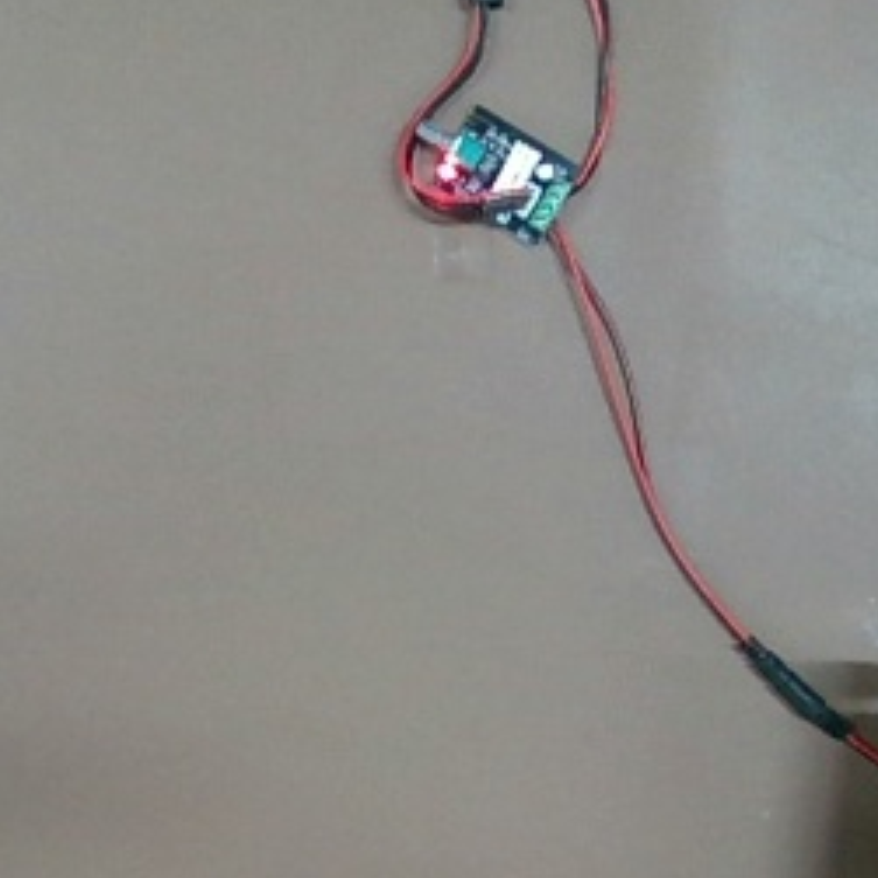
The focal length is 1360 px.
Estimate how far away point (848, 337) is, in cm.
55.2
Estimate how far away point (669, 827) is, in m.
0.59
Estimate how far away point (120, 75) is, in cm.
53.5
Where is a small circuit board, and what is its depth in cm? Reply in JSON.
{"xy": [505, 169], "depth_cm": 53.2}
